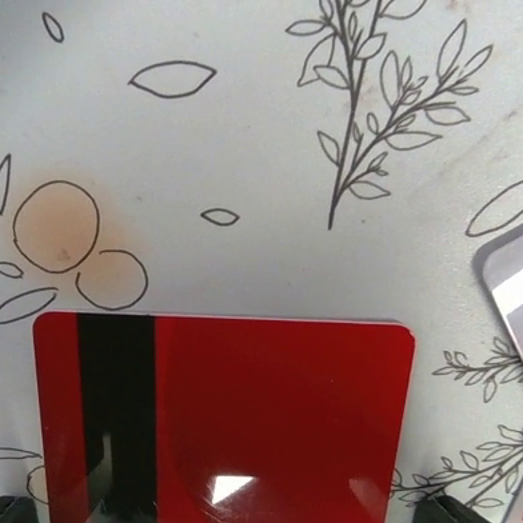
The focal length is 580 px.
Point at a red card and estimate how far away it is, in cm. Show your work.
Position in the image: (224, 419)
Edge pixels: (47, 476), (390, 476)
Apparent span = 390 - 47 = 343 px
True span ≈ 5.4 cm
Distance from the camera = focal length × true span / apparent span = 580 × 5.4 / 343 = 9.1 cm
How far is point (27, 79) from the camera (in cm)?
6.9
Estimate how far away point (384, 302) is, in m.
0.080
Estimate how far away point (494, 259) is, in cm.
7.6
